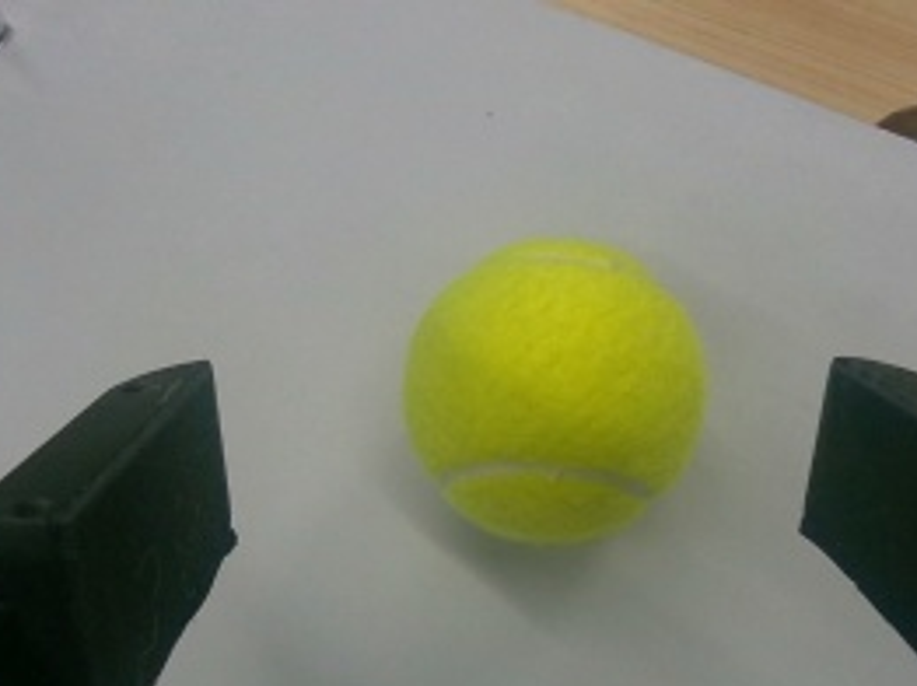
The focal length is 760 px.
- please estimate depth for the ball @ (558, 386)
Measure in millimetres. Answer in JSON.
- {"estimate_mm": 141}
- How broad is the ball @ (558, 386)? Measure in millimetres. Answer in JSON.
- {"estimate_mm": 62}
